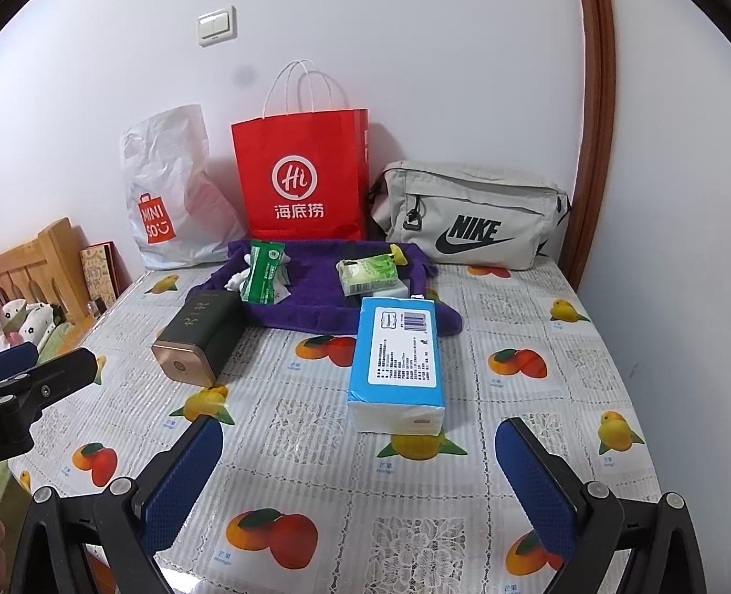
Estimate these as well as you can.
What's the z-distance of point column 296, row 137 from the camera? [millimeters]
503mm.

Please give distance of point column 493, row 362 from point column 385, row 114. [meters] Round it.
0.51m.

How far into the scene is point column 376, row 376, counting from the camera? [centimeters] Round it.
29cm.

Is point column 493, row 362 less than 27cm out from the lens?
No.

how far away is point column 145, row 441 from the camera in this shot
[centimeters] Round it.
28cm.

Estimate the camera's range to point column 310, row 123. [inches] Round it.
19in.

